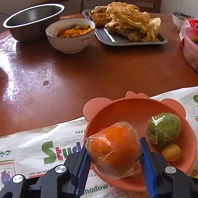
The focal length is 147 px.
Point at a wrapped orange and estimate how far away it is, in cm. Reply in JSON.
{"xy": [113, 149], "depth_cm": 9.0}
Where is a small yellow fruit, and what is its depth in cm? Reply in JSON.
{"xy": [171, 151], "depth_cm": 18.1}
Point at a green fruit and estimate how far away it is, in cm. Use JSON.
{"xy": [163, 128], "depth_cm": 18.1}
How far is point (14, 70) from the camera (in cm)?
26.8
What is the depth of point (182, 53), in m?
0.382
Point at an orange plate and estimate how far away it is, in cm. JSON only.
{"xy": [134, 107], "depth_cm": 22.3}
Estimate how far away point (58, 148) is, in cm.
18.3
